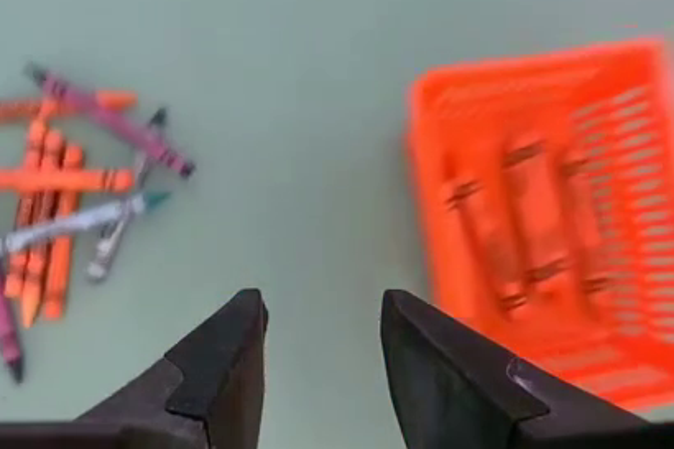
Q: can u tell if the orange tray seen at 566,219 is left or right of gripper
Format: JSON
A: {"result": "right"}
Q: How far should I advance the hand so its fingertips are level with the orange tray seen at 566,219, in millimeters? Format: JSON
A: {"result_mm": 155}
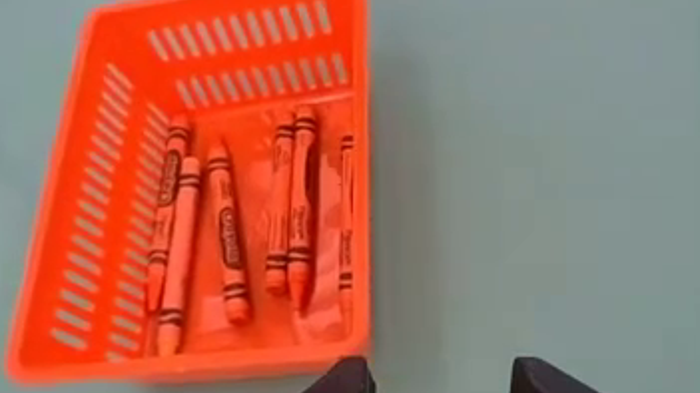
Q: can u tell if the orange tray seen at 206,192 is left or right of gripper
Format: JSON
A: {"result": "left"}
Q: How far should I advance the hand so its fingertips are level with the orange tray seen at 206,192, in millimeters? Format: JSON
A: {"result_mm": 185}
